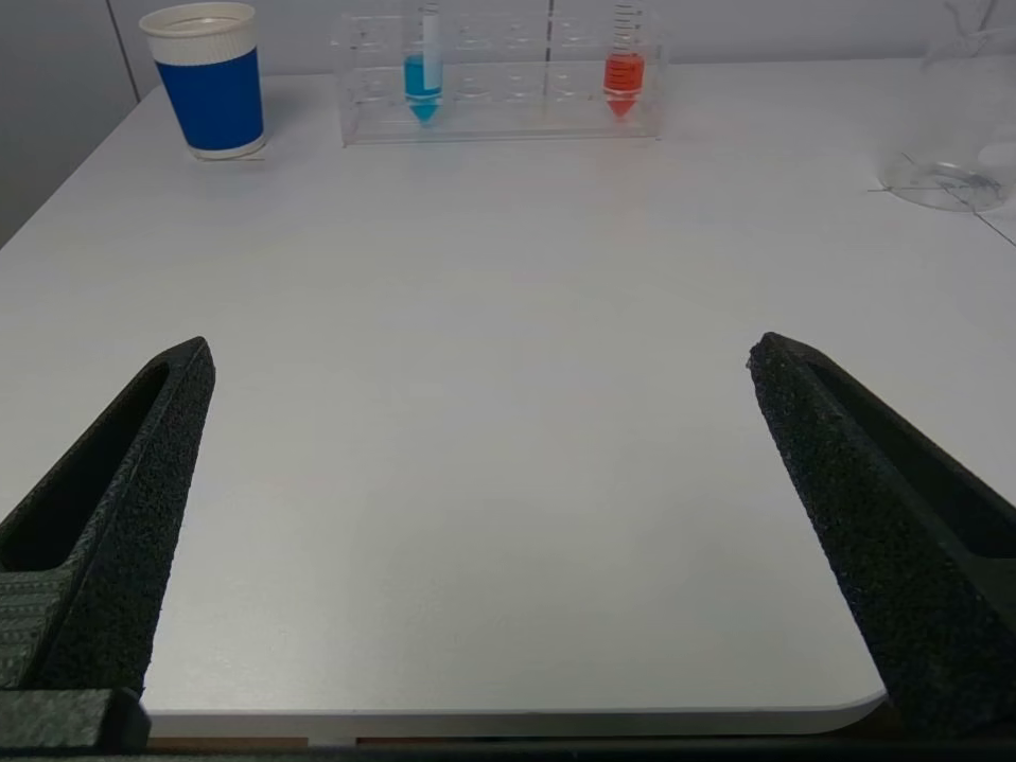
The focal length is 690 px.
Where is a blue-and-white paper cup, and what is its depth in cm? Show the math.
Pixel: (200, 35)
Edges: (165, 84), (259, 77)
Size in the image = sqrt((259 - 165)^2 + (84 - 77)^2) = 94 px
Actual size: about 6.4 cm
Depth = focal length * actual size / size in the image = 690 * 6.4 / 94 = 47.0 cm
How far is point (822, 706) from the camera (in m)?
0.20
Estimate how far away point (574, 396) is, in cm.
30.6
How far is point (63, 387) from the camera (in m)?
0.32
